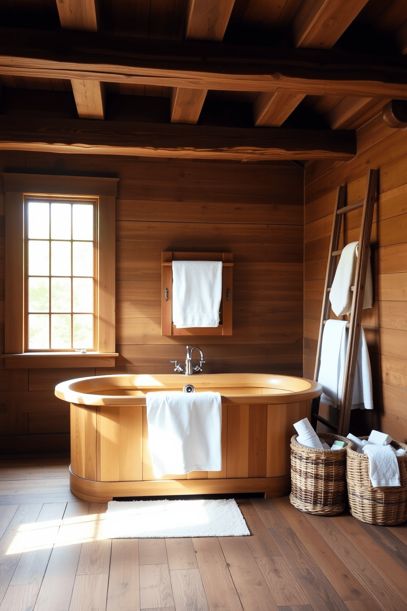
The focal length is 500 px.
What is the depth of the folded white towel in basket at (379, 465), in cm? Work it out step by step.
Edge pixels: (379, 445), (379, 486)
Actual span ≈ 20.7 cm
Span in pixels = 486 - 445 = 41 px
Depth = focal length × actual span / span in pixels = 500 × 20.7 / 41 = 252.4 cm
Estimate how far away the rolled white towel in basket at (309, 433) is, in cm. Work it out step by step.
Edge pixels: (302, 418), (320, 449)
Actual span ≈ 19.7 cm
Span in pixels = √((320 - 302)² + (449 - 418)²) = 36 px
Depth = focal length × actual span / span in pixels = 500 × 19.7 / 36 = 273.6 cm
